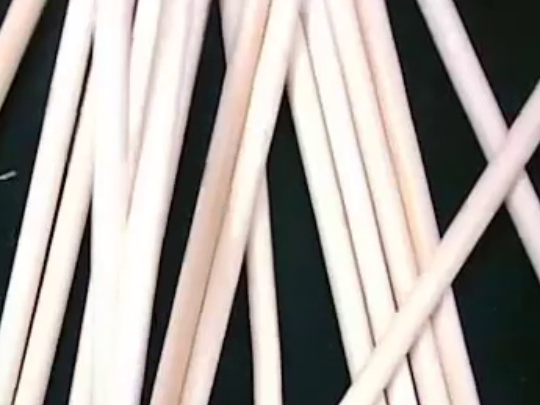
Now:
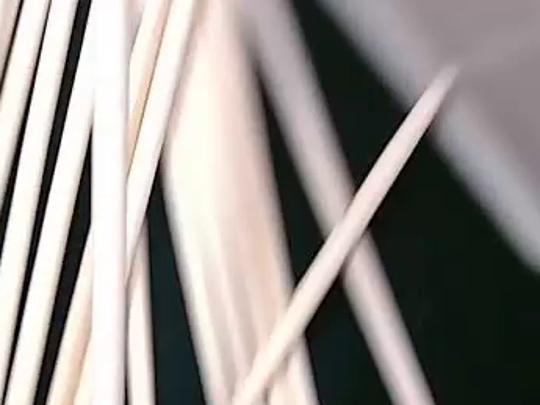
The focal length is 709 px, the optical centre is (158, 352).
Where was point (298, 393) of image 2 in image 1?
[445, 349]
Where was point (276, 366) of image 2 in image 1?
[418, 326]
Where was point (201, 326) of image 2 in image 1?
[328, 280]
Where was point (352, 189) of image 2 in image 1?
[506, 116]
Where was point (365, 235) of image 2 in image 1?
[522, 169]
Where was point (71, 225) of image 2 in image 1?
[176, 170]
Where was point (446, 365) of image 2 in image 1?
out of view
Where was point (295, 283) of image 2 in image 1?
[438, 228]
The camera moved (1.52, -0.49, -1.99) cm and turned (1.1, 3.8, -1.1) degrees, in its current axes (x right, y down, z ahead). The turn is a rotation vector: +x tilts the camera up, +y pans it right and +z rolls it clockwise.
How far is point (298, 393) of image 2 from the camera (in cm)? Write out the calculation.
Match in image 1: (445, 349)
Lens distortion: small
Corrected for the turn = (445, 349) rotated by (-1.1, -3.8, 1.1) degrees = (392, 367)
Disparity in x = 392 - 298 = 94 px
Pixels from centre = 392 - 158 = 234 px
Depth = (focal length · move right - pixels from centre · move ahead) / disparity = (709 · 1.52 - 234 · (-1.99)) / 94 = (1077.68 - (-465.66)) / 94 = 1543.34 / 94 = 16.4 cm
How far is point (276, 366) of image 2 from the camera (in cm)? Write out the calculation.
Match in image 1: (418, 326)
Lens distortion: small
Corrected for the turn = (418, 326) rotated by (-1.1, -3.8, 1.1) degrees = (366, 344)
Disparity in x = 366 - 276 = 90 px
Pixels from centre = 366 - 158 = 208 px
Depth = (focal length · move right - pixels from centre · move ahead) / disparity = (709 · 1.52 - 208 · (-1.99)) / 90 = (1077.68 - (-413.92)) / 90 = 1491.6 / 90 = 16.6 cm
